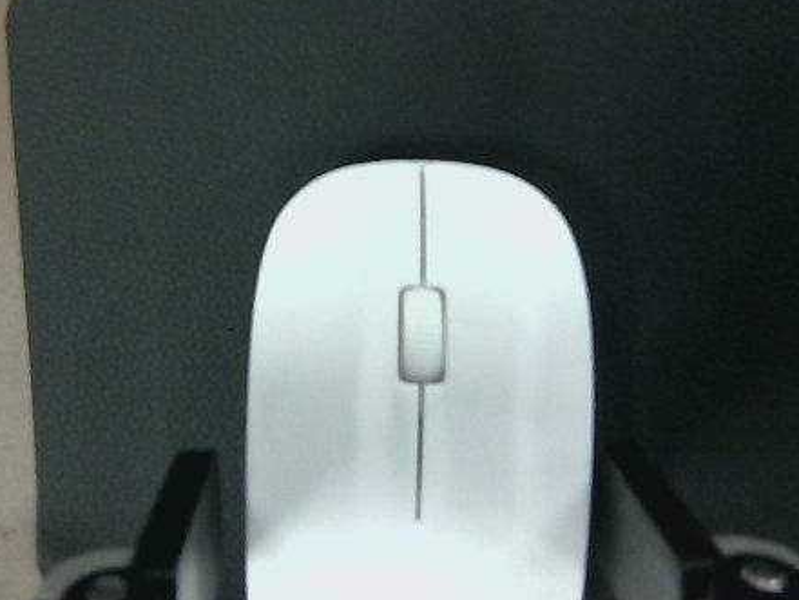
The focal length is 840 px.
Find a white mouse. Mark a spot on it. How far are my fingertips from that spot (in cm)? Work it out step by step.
Where the fingertips would meet: at (404, 484), depth ≈ 16.0 cm
White mouse: at (421, 399), depth ≈ 14.2 cm
Forward = object depth - fingertip depth = 14.2 - 16.0 = -1.8 cm
Right of the fingertips ≈ 0.1 cm
Down from the fingertips ≈ -2.1 cm
Distance = √(forward² + right² + down²) = √((-1.8)² + 0.1² + (-2.1)²) = 2.8 cm
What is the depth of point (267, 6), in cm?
15.5
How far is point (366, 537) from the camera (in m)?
0.144
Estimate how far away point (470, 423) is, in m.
0.142
